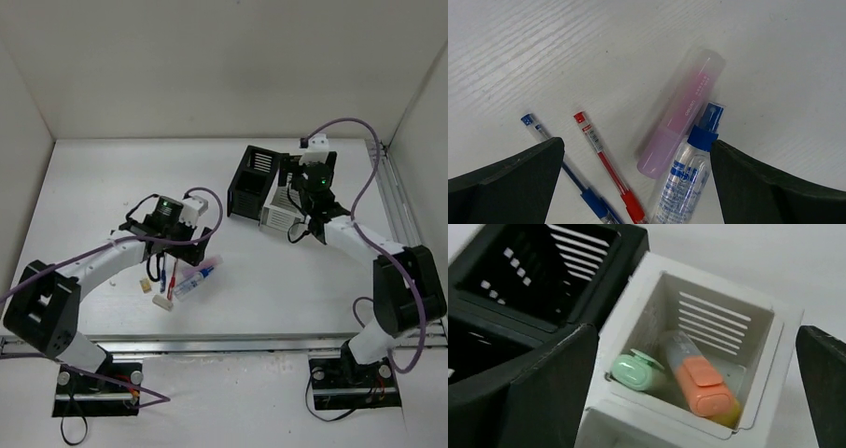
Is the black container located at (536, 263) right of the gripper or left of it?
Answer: left
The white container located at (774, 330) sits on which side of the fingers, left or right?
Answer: right
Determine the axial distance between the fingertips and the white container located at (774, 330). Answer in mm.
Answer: 39
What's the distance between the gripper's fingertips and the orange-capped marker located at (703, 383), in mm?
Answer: 54
